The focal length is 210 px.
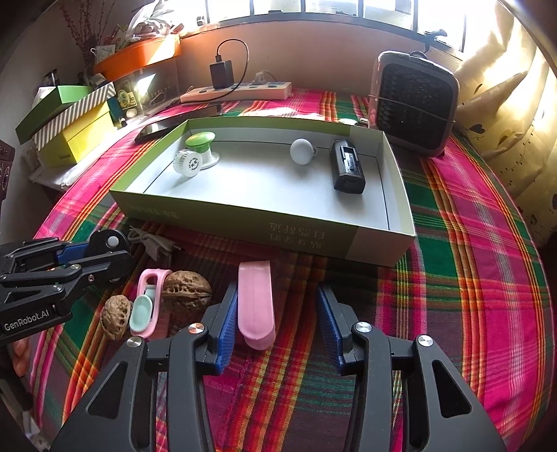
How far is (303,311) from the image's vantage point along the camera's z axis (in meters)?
0.12

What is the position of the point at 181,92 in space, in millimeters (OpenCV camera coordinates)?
(-310, -458, 534)

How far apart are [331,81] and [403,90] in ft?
1.07

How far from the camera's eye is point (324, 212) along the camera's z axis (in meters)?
0.17

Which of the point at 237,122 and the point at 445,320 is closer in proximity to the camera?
the point at 445,320

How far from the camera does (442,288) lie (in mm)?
119

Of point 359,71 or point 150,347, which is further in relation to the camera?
point 359,71

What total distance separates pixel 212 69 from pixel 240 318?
0.49 meters

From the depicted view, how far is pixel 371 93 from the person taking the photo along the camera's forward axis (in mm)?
217

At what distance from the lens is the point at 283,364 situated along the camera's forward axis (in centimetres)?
10.0

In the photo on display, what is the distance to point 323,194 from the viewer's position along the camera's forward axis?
0.18m

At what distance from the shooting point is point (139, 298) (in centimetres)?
10.2

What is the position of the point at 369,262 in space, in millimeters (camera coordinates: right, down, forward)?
(62, 19, 133)

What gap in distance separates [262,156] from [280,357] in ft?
0.62

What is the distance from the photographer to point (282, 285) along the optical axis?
0.13 m

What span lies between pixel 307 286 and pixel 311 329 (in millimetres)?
28

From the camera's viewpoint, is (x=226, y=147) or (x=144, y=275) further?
(x=226, y=147)

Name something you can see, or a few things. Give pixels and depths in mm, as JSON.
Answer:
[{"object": "white ball", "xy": [301, 151], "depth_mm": 194}, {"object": "white cap", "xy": [188, 163], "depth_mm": 190}, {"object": "pink fan heater", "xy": [414, 104], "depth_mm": 183}, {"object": "green knob", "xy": [200, 140], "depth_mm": 194}, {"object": "shallow green box", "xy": [243, 226], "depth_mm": 136}]
